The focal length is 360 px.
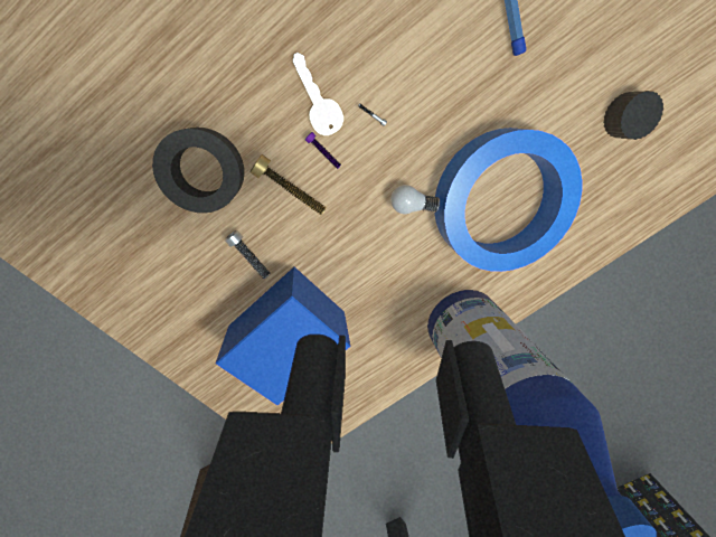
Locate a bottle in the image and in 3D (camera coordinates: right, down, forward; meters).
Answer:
[533, 386], at (0.103, 0.070, 0.210)

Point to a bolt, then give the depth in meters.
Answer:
[373, 114], 0.245 meters

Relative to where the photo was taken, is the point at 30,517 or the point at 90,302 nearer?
the point at 90,302

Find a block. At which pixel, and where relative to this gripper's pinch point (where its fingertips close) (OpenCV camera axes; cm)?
[278,332], offset (-6.8, 1.6, 13.3)

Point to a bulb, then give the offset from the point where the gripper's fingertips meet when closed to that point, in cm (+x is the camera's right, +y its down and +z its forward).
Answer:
(412, 200), offset (2.7, -7.8, 13.8)

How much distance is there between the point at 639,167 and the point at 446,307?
0.19m

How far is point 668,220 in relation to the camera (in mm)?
316

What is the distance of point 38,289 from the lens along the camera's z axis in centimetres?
117.5

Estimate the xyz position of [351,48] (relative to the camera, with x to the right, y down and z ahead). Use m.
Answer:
(-0.004, -0.142, 0.231)

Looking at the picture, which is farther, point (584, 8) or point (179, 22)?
point (584, 8)

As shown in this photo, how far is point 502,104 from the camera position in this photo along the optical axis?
257 mm

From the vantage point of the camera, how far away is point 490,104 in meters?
0.26

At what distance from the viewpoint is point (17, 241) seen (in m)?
0.25

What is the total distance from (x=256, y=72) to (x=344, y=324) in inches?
7.40

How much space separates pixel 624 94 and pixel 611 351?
1757 mm

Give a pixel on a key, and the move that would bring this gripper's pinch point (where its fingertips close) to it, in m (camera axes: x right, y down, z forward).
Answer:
(321, 106), offset (-0.036, -0.138, 0.121)

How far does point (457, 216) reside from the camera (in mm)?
262

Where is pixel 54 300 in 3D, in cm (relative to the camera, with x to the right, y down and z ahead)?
(-102.0, 10.7, 119.7)

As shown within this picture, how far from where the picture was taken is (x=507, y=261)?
0.929 ft

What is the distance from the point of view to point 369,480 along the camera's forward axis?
5.852ft

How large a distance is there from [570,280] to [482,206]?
0.12m

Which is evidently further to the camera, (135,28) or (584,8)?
(584,8)
